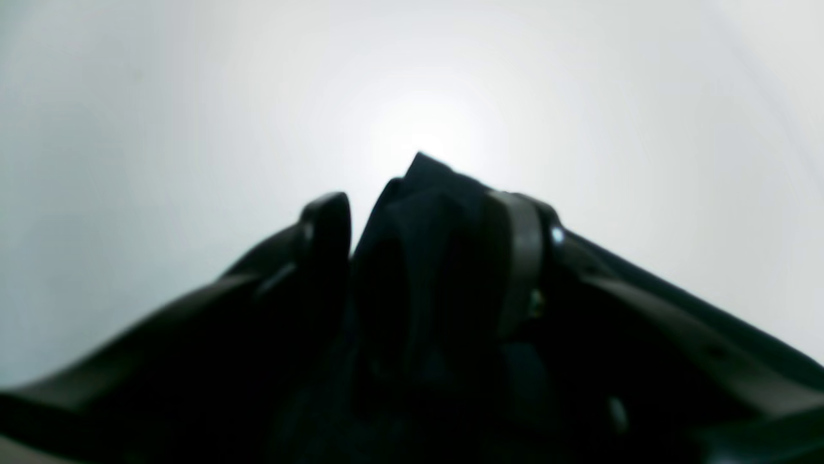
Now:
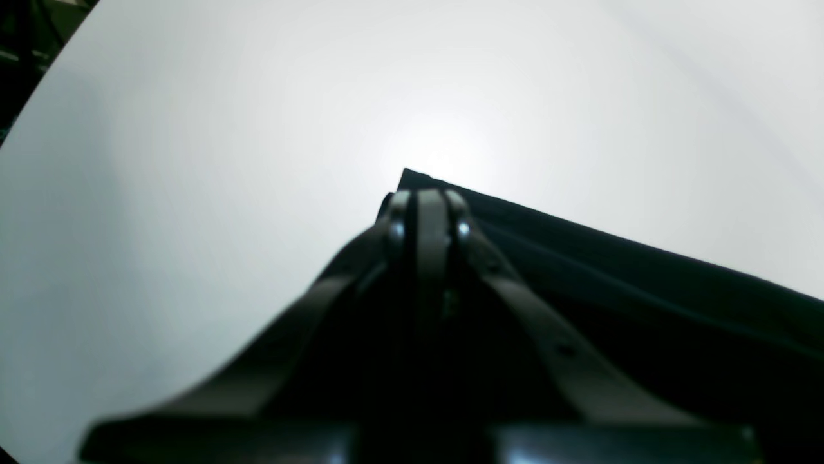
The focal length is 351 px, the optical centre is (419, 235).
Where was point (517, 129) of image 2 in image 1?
[556, 147]
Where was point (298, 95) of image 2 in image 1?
[246, 46]
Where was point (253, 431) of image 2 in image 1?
on the gripper
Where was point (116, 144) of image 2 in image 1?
out of view
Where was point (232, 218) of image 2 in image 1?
[115, 234]
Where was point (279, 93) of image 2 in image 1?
[217, 37]
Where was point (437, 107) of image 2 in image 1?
[451, 99]
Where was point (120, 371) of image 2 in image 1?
out of view
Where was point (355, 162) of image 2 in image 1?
[322, 165]
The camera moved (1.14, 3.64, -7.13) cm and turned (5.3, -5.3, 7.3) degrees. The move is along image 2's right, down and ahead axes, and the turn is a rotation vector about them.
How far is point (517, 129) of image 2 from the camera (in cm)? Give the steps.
Match in image 1: (556, 147)
Lens distortion: small
Corrected for the turn = (556, 147) rotated by (-5.3, 5.3, -7.3) degrees = (581, 159)
Shift in x = 581 - 517 = 64 px
Pixels from centre = 581 - 419 = 162 px
Depth = (focal length × move right - pixels from centre × move ahead) / shift = (351 × 1.14 - 162 × (-7.13)) / 64 = (400.14 - (-1155.06)) / 64 = 1555.2 / 64 = 24.3 cm
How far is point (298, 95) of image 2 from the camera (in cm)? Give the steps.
Match in image 1: (246, 46)
Lens distortion: small
Corrected for the turn = (246, 46) rotated by (-5.3, 5.3, -7.3) degrees = (272, 112)
Shift in x = 272 - 298 = -26 px
Pixels from centre = 272 - 419 = -147 px
Depth = (focal length × move right - pixels from centre × move ahead) / shift = (351 × 1.14 - (-147) × (-7.13)) / (-26) = (400.14 - 1048.11) / (-26) = -647.97 / (-26) = 24.9 cm
